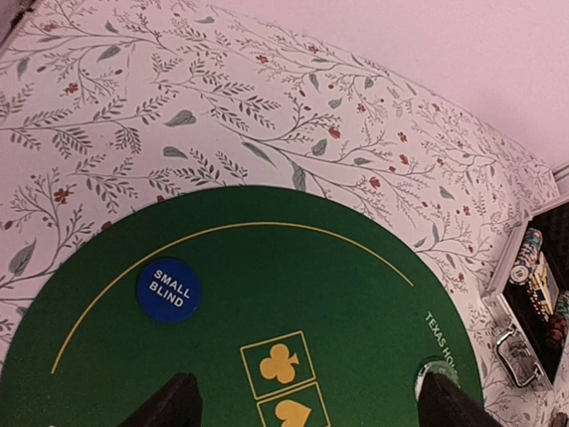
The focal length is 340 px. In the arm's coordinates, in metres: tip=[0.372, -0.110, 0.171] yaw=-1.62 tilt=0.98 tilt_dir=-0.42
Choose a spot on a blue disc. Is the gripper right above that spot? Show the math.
Blue disc: at (169, 288)
Going straight down, the gripper lands at: (206, 376)
Offset right in the image ≈ -0.033 m
Offset up in the image ≈ 0.062 m
Image right, in the arm's axes = (cos(yaw), sin(yaw)) = (cos(-1.62), sin(-1.62)) = (-0.049, -0.999)
Image up, in the arm's axes = (-sin(yaw), cos(yaw)) = (0.999, -0.049)
Move = offset right · image right + offset up · image up = -0.033 · (-0.049, -0.999) + 0.062 · (0.999, -0.049) = (0.064, 0.030) m
New position = tip + move = (0.372, -0.110) + (0.064, 0.030) = (0.436, -0.080) m
Length of the move = √(0.064² + 0.030²) = 0.071 m
Lined up (within 0.02 m)? 0.071 ≥ 0.02, so no
